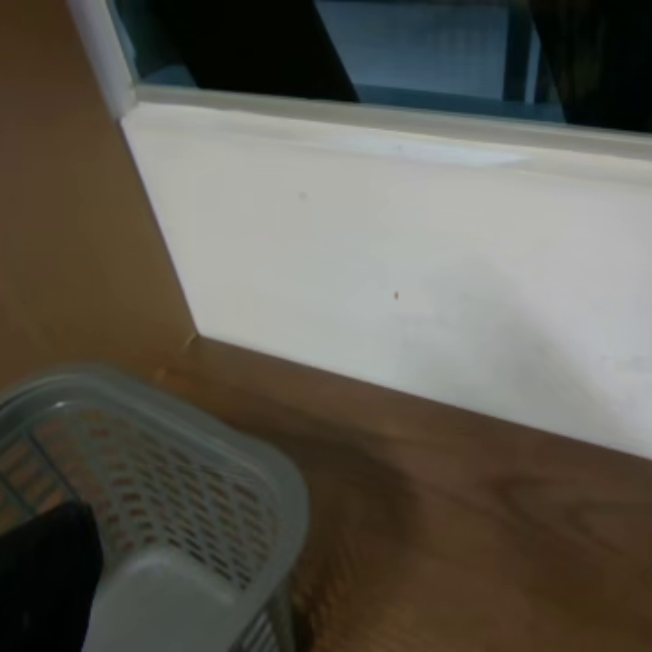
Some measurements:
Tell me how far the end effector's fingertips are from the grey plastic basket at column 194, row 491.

About 45.0 centimeters straight-line.

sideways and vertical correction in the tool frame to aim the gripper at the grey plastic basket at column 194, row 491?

It's 15.4 centimeters to the left and 27.7 centimeters down in the gripper's frame.

